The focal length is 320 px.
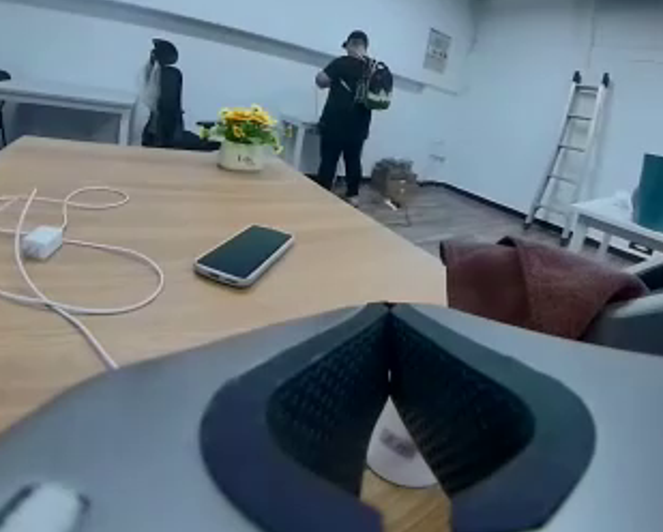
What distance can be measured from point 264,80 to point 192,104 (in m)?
0.744

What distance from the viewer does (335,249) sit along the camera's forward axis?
0.540 meters

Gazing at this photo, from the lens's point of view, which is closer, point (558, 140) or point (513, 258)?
point (513, 258)

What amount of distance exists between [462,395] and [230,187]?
72.2 cm

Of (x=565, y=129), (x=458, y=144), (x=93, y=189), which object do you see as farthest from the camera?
(x=458, y=144)

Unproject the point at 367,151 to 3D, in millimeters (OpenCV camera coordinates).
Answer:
(424, -1369, 3744)

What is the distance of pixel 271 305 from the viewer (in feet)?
1.270

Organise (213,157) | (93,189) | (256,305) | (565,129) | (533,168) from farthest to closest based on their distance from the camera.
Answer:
(533,168) > (565,129) > (213,157) > (93,189) > (256,305)

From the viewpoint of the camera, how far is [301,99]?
310.2cm

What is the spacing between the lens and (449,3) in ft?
10.252

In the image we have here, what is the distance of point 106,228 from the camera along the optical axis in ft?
1.479

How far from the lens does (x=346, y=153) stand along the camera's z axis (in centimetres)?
274.5

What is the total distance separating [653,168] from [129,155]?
5.714 ft

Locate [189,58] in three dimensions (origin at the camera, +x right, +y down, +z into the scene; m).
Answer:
(-1.347, -1.721, 2.422)

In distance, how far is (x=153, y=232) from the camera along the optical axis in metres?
0.475

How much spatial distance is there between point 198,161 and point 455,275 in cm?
87.4

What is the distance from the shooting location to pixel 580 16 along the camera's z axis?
2280 mm

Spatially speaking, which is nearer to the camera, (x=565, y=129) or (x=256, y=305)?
(x=256, y=305)

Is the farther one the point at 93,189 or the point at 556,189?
the point at 556,189

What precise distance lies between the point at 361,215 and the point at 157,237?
40.6cm

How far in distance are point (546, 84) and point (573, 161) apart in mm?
1035

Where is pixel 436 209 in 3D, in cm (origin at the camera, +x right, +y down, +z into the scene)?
(114.9, -58.7, 343.2)

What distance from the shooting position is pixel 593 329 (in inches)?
5.43
